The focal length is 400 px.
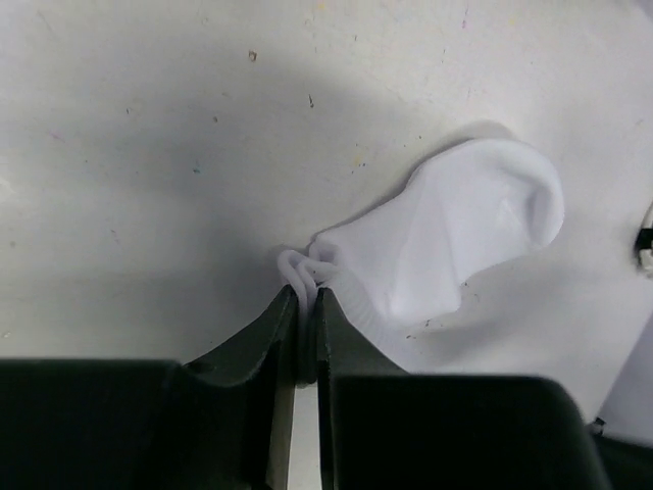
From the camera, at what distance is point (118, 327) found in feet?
0.44

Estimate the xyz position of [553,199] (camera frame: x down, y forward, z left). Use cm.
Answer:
(-2.8, 23.1, -13.3)

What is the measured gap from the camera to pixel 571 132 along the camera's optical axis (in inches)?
9.56

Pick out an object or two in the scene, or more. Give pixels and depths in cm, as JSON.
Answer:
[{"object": "white table", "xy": [153, 153], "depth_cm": 12.0}, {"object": "plain white sock", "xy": [449, 235], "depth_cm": 21.9}]

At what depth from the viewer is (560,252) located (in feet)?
0.97

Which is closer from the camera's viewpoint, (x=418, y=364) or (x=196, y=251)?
(x=196, y=251)

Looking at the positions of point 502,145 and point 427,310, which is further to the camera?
point 427,310

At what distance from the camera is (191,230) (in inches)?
5.32

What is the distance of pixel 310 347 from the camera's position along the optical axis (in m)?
0.14

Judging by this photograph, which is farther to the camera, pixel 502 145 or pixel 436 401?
pixel 502 145

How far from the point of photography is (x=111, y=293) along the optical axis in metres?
0.13

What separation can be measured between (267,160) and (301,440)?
149 millimetres

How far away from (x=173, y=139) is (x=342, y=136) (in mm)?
63

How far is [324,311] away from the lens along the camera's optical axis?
4.49 inches

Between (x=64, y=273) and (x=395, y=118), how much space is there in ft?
0.43

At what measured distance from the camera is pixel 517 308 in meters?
0.29

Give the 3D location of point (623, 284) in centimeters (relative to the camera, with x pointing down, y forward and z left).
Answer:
(3.7, 40.2, -30.4)

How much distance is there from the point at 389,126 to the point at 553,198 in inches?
5.01
